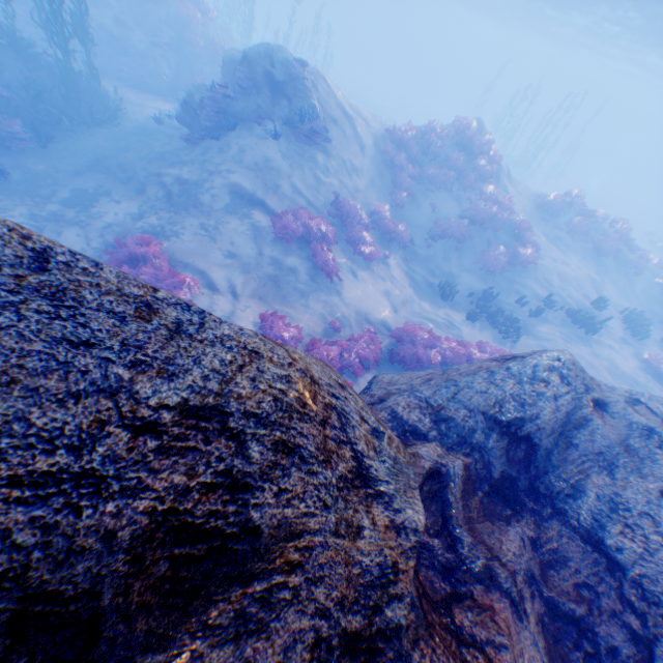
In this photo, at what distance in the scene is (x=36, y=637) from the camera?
1.17 m

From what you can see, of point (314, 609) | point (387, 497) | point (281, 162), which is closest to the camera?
point (314, 609)

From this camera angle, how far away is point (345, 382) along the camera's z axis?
317cm

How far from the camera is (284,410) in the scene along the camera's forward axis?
1.95 meters

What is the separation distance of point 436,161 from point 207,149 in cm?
1133

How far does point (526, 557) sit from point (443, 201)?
1613cm

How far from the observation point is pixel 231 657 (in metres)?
1.39

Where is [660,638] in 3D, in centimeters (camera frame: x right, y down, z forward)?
(337, 315, 339)

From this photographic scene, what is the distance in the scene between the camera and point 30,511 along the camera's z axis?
1144 millimetres

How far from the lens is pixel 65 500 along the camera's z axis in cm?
121

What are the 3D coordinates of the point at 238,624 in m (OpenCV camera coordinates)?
(-0.41, 1.29, 1.46)

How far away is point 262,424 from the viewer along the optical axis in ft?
5.91

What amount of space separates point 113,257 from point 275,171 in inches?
256

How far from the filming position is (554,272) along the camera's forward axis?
16609mm

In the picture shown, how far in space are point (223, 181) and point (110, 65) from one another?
606 inches

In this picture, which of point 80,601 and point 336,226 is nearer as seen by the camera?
point 80,601

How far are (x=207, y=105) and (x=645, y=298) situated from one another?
25.1 m

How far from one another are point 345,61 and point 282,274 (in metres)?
78.8

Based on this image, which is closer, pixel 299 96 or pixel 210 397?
pixel 210 397

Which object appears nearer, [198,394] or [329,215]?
[198,394]

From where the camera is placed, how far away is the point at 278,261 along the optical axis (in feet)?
36.0

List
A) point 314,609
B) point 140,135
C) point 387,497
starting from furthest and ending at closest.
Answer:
point 140,135
point 387,497
point 314,609

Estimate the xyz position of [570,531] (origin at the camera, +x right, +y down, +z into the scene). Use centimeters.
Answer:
(305, 256, 423)
